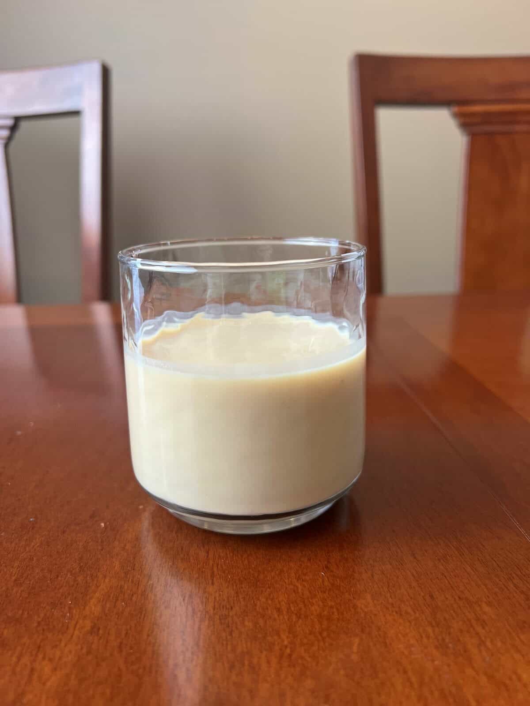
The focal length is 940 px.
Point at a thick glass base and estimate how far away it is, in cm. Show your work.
Pixel: (250, 520)
Opposite edges: (159, 503), (348, 490)
Apparent size = sqrt((348 - 159)**2 + (503 - 490)**2) = 189 px
Physical size ~ 6.3 cm
Depth = focal length * physical size / apparent size = 940 * 6.3 / 189 = 31.3 cm
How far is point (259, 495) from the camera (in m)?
0.304
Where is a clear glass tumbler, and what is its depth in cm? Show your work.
Pixel: (245, 377)
Opposite edges: (241, 240), (251, 532)
Apparent size = sqrt((251 - 241)**2 + (532 - 240)**2) = 292 px
Physical size ~ 9.6 cm
Depth = focal length * physical size / apparent size = 940 * 9.6 / 292 = 30.9 cm
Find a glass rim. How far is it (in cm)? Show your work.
Pixel: (222, 267)
Opposite edges: (118, 258), (364, 252)
Apparent size = sqrt((364 - 118)**2 + (258 - 252)**2) = 246 px
Physical size ~ 8.0 cm
Depth = focal length * physical size / apparent size = 940 * 8.0 / 246 = 30.6 cm
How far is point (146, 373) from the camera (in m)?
0.311
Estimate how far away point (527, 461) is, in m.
0.369
